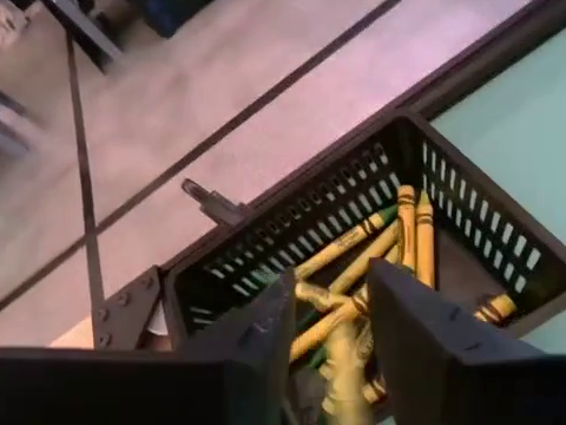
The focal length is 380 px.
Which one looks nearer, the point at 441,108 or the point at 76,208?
the point at 441,108

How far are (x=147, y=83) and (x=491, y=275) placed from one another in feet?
7.364

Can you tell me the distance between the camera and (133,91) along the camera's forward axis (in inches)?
85.01

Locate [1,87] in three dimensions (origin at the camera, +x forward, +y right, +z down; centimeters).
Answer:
(320.4, -233.5, -103.3)

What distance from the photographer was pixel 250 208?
24.5 cm

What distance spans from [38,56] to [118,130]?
1.882 meters

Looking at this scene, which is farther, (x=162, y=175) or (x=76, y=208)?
(x=76, y=208)

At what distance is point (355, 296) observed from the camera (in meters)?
0.193

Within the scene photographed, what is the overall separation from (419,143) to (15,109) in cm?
333.0

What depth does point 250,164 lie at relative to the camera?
56.91 inches

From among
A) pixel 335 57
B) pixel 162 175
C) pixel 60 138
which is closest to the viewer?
pixel 335 57

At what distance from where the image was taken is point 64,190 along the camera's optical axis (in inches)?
78.45

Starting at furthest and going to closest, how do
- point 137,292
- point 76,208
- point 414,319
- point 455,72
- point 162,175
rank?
point 76,208, point 162,175, point 137,292, point 455,72, point 414,319

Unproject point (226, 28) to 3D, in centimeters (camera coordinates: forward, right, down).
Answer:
(200.8, -29.3, -96.0)

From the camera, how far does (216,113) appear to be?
66.60 inches

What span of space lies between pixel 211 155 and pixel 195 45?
86.4 centimetres

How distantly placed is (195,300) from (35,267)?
193.4 cm

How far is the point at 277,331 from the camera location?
0.219 feet

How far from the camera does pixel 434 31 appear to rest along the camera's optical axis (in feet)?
4.504

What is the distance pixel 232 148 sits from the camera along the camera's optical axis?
153.7cm

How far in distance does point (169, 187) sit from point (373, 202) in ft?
4.868

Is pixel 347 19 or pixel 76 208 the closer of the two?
pixel 347 19

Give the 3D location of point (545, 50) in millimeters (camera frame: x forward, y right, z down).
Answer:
(224, 158, -98)
